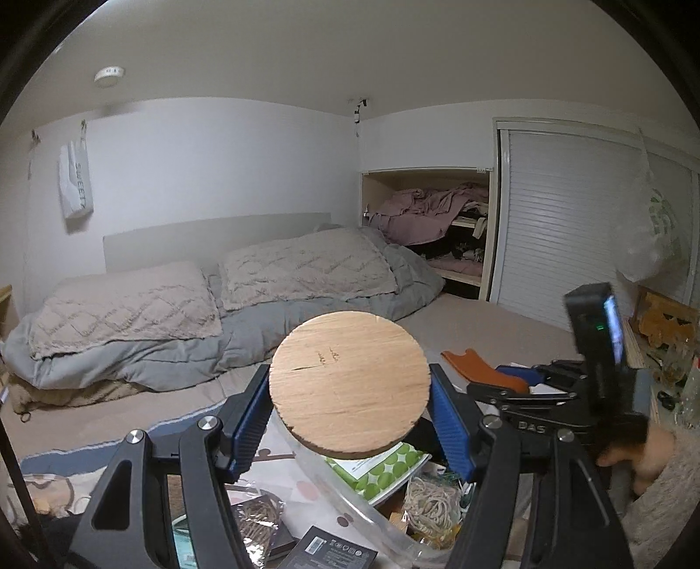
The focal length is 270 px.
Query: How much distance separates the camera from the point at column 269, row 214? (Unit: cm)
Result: Approx. 119.5 centimetres
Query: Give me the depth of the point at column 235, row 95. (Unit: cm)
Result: Approx. 86.3 centimetres
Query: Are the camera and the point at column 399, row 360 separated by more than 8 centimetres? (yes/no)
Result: Yes
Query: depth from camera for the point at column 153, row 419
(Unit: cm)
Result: Approx. 47.5 centimetres
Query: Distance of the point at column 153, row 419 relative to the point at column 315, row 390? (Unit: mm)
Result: Approx. 640 millimetres
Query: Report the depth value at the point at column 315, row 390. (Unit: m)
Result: Approx. 0.098 metres
